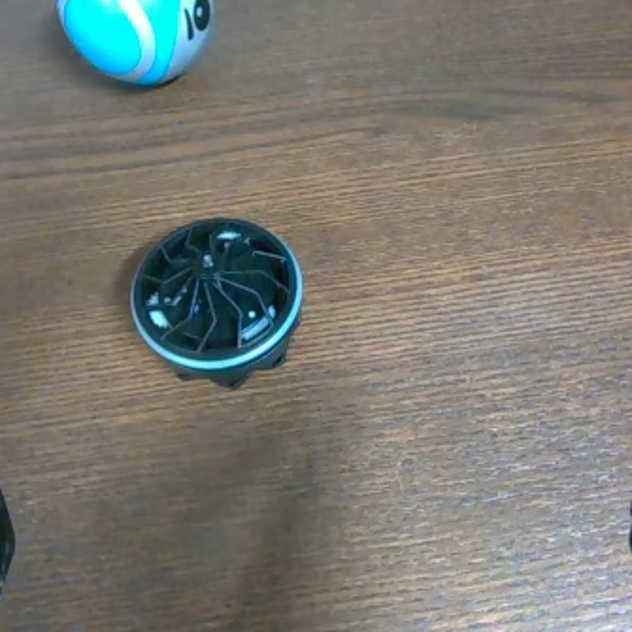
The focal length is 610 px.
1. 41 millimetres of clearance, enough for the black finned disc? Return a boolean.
false
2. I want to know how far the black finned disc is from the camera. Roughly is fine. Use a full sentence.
Looking through the camera, the black finned disc is about 184 millimetres away.
